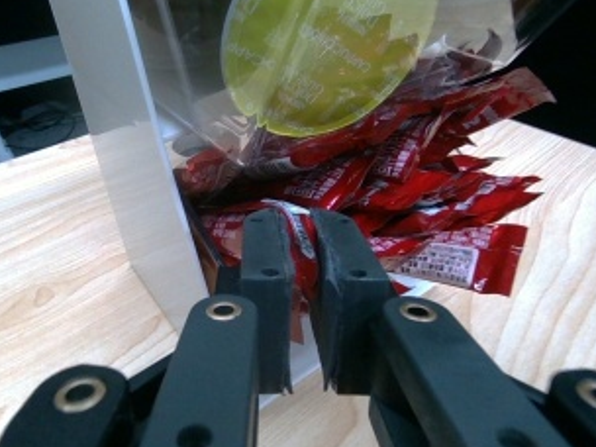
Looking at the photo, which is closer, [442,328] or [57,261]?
[442,328]

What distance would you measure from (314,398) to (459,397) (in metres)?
0.157

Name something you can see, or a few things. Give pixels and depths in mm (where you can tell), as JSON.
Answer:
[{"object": "red packets", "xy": [387, 183], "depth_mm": 145}, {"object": "red packet", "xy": [302, 249]}, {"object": "big yellow-green lid", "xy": [328, 46], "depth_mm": 96}, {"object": "box", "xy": [132, 171], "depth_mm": 165}]

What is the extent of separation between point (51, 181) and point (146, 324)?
0.578ft

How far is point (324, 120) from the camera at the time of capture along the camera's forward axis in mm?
116

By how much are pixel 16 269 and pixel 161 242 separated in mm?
145

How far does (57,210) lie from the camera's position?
0.969ft

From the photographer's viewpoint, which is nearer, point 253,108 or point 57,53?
point 253,108

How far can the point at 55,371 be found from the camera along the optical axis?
200 millimetres

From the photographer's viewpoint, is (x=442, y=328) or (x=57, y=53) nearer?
(x=442, y=328)

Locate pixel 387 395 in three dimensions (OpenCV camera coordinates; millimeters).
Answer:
(15, 29, 73)

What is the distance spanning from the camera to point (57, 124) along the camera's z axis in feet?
5.518

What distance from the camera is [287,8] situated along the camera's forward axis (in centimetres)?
8.4

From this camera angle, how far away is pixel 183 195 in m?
0.136

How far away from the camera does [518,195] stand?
16.2 centimetres

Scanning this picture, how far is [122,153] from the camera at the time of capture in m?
0.165

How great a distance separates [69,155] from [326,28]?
0.334 metres

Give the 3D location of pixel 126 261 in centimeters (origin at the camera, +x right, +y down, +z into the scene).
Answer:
(-10.9, 2.4, 26.1)
